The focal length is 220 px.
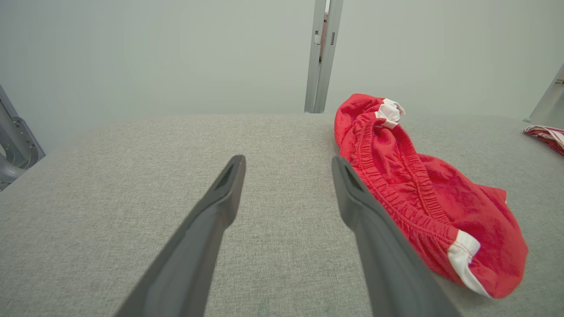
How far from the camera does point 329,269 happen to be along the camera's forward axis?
0.184m

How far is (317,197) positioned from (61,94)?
0.910 meters

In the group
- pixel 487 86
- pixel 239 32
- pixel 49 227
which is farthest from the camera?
pixel 487 86

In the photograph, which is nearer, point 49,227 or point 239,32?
point 49,227

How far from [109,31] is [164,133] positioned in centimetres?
48.5

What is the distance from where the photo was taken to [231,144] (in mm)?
331

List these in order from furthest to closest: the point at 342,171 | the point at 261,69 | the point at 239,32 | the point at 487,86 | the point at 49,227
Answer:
the point at 487,86 → the point at 261,69 → the point at 239,32 → the point at 49,227 → the point at 342,171

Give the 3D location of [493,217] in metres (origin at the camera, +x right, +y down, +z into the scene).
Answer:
(0.189, 0.060, 0.182)

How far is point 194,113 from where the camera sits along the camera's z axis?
75.0cm

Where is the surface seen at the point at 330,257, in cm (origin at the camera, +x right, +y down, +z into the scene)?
(4.4, 9.7, 19.1)

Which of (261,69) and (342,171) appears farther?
(261,69)

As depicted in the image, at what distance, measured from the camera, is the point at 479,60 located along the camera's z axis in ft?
2.428

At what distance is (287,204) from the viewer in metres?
0.237

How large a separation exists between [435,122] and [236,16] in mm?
577

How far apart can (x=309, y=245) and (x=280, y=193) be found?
7.0 cm

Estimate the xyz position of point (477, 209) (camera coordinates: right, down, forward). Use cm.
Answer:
(18.6, 5.6, 19.5)

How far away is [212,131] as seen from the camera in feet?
1.216

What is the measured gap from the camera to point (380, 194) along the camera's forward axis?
0.707 feet

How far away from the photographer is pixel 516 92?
2.698 feet

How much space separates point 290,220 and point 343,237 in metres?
0.054

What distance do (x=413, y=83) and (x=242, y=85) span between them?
24.06 inches

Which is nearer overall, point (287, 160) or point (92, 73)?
point (287, 160)

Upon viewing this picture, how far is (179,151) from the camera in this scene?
313 millimetres
